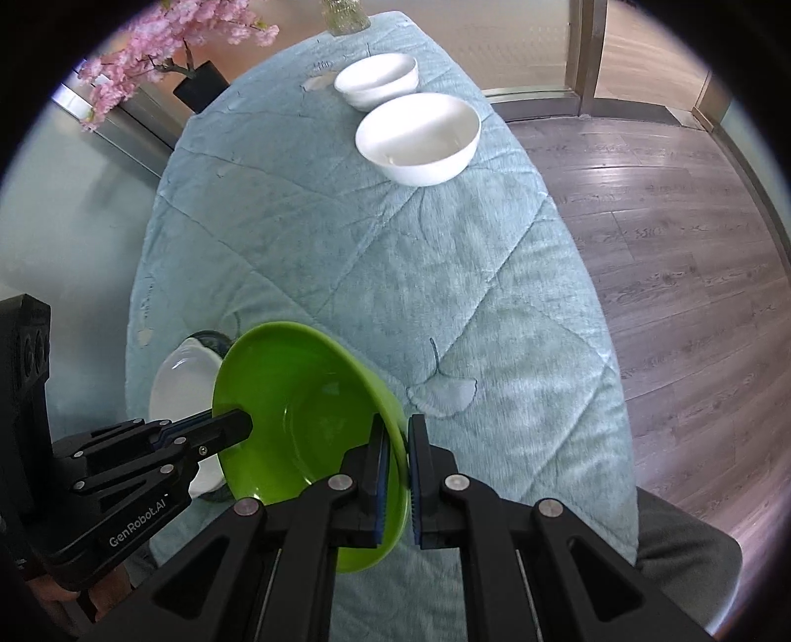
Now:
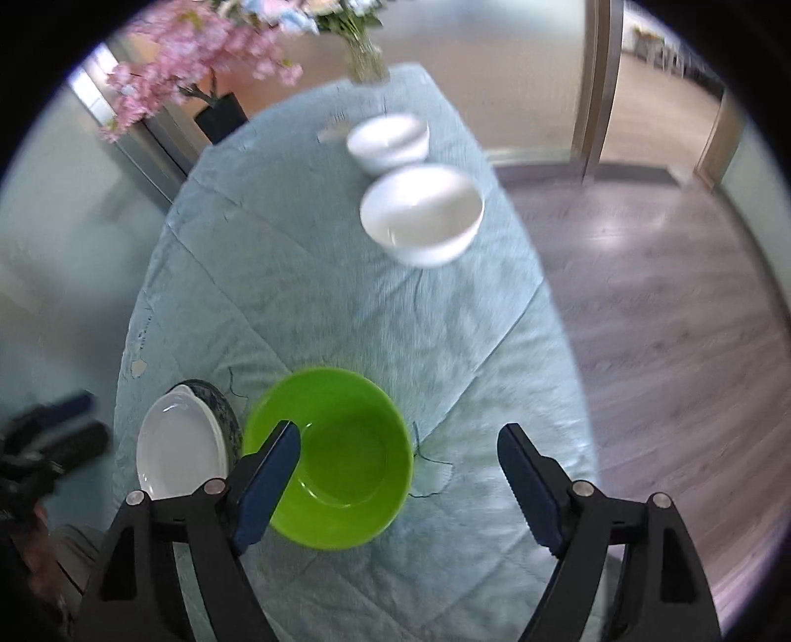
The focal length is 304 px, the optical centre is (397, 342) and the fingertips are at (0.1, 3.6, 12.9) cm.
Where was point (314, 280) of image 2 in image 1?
[314, 213]
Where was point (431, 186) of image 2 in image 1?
[425, 111]
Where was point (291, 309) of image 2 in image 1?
[294, 245]
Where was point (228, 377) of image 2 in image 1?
[235, 321]
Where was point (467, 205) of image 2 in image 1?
[464, 124]
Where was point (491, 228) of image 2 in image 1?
[490, 147]
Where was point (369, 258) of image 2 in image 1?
[369, 186]
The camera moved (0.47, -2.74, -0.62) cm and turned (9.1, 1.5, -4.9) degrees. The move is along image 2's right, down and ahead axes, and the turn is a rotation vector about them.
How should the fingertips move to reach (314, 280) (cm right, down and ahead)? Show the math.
Match in image 1: (314, 213)
Lens distortion: too large to triangulate
Estimated depth ≈ 30.4 cm
Right of the camera ≈ -8.7 cm
Down from the camera ≈ -6.4 cm
Offset = (right, down, depth) − fingertips = (-8.7, -6.4, 30.4) − (0.1, 3.6, 12.9) = (-8.8, -10.0, 17.5) cm
If I closed now, would that point be between the fingertips? no
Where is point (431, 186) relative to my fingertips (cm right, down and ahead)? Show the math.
Match in image 1: (425, 111)
Lens distortion: too large to triangulate
Estimated depth ≈ 28.1 cm
Right of the camera ≈ 3.5 cm
Down from the camera ≈ -15.9 cm
Offset = (right, down, depth) − fingertips = (3.5, -15.9, 28.1) − (0.1, 3.6, 12.9) = (3.4, -19.5, 15.2) cm
If I closed now, would that point be between the fingertips? no
